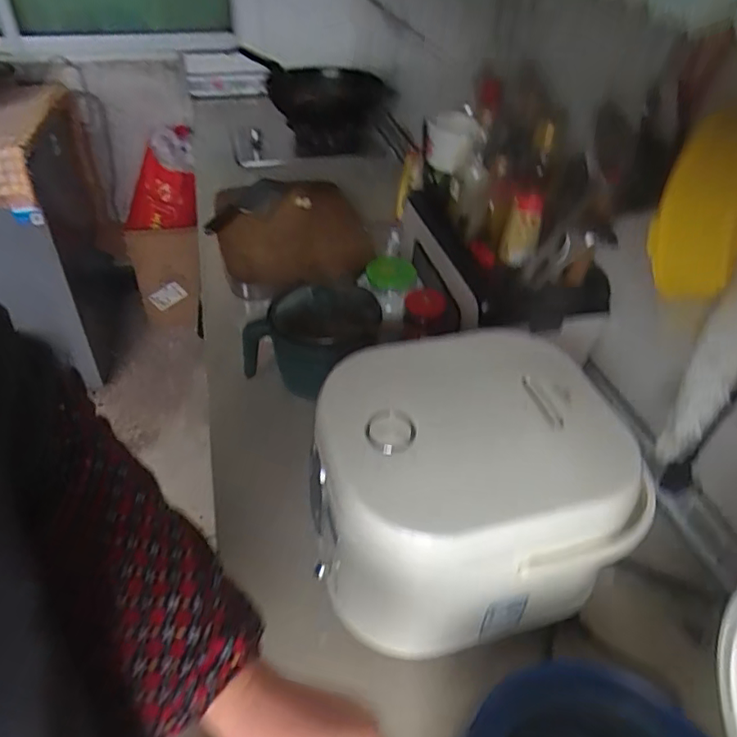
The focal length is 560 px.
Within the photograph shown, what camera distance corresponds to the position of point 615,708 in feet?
1.441

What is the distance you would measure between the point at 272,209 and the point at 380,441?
0.903 metres

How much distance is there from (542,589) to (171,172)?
5.715 ft

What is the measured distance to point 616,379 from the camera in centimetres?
87.4

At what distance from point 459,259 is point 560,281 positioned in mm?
144

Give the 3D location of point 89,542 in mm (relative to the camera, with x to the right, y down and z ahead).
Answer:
(-167, 104, 336)

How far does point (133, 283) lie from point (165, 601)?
2.051 m

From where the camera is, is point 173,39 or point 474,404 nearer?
point 474,404

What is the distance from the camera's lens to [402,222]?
3.447ft

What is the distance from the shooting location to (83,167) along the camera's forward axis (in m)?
2.035

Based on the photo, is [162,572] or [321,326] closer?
[162,572]

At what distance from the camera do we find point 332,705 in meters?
0.340

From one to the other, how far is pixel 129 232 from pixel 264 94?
2.247ft

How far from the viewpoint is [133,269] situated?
7.172 feet

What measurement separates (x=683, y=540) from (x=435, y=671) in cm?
33.7

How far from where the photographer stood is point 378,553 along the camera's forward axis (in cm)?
48.4

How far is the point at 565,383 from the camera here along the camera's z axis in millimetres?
591

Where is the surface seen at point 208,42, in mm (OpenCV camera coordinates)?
(-505, -1028, 1774)

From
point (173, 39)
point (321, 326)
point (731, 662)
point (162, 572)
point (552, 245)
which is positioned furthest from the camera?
point (173, 39)

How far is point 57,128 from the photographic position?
1872 millimetres

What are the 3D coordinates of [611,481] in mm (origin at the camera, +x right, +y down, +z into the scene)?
(209, 97, 484)

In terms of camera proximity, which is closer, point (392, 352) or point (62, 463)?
point (62, 463)

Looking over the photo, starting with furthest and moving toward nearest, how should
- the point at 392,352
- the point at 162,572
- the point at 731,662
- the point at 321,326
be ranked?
the point at 321,326 > the point at 392,352 > the point at 731,662 > the point at 162,572
